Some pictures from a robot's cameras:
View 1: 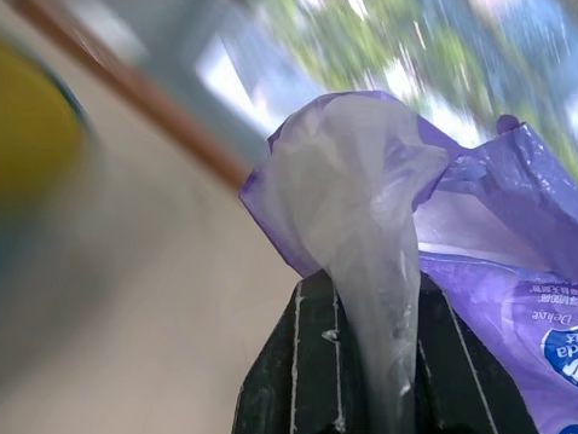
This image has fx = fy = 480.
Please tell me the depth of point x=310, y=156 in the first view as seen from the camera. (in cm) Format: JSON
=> {"value_cm": 10.4}
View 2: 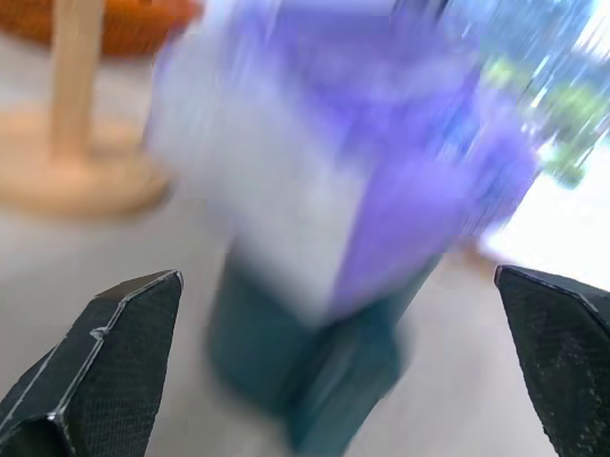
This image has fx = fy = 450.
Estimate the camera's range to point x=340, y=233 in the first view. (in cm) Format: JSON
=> {"value_cm": 8.2}
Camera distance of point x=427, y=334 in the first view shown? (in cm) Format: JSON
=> {"value_cm": 6.5}
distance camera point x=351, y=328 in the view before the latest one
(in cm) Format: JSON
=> {"value_cm": 7.2}
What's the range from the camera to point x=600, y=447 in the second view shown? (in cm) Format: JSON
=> {"value_cm": 6.8}
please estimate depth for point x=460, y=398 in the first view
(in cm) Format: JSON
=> {"value_cm": 5.9}
